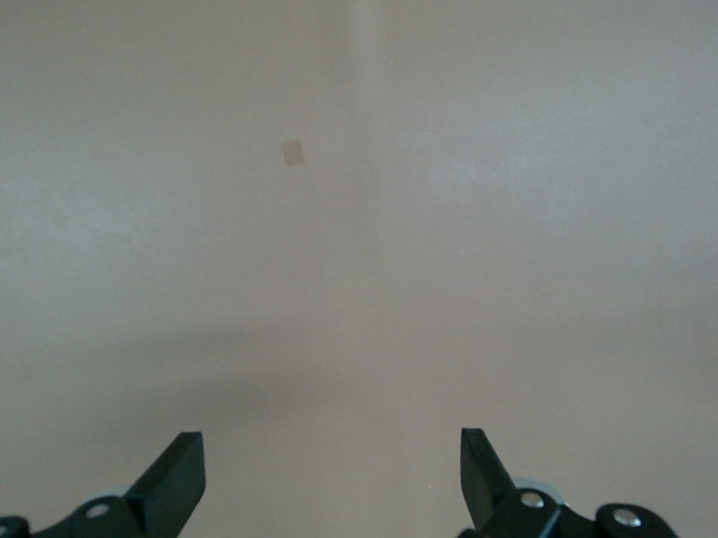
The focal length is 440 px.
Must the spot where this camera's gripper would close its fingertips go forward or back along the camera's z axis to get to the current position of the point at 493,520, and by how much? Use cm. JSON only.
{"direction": "back", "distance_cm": 6.4}

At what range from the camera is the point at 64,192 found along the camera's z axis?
1.757 feet

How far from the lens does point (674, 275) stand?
0.559 metres

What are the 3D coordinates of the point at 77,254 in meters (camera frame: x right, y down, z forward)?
(-0.359, -0.024, 0.545)

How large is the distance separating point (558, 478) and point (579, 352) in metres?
0.177

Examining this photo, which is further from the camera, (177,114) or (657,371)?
(657,371)

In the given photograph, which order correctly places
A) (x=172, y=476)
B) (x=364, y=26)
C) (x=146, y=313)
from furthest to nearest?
(x=146, y=313)
(x=364, y=26)
(x=172, y=476)

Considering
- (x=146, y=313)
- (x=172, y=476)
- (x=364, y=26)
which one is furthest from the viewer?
(x=146, y=313)

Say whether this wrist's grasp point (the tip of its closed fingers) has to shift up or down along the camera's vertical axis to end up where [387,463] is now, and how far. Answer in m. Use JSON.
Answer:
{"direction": "down", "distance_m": 0.192}

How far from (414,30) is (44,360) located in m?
0.626

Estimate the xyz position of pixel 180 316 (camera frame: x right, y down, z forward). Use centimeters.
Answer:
(-23.4, 5.5, 55.5)

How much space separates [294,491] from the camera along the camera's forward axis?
584 mm

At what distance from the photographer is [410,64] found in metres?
0.525

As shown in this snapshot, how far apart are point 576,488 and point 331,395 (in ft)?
1.179

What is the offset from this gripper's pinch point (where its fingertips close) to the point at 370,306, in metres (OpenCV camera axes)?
(0.021, -0.020, 0.393)

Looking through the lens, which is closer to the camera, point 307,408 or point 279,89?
point 279,89

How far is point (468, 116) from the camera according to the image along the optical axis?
0.533 metres

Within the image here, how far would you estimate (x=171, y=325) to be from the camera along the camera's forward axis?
1.826 feet

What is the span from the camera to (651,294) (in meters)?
0.561

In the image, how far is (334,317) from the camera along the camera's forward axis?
55.8cm

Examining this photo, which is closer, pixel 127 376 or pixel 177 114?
pixel 177 114

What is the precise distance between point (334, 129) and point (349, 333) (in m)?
0.256

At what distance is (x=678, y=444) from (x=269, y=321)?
0.574m

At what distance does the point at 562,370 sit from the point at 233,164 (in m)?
0.499

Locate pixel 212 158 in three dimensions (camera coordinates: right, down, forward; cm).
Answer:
(-18.5, -14.2, 53.4)

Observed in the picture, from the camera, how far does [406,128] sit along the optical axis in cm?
53.4

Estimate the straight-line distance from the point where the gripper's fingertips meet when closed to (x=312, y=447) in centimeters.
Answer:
45.0
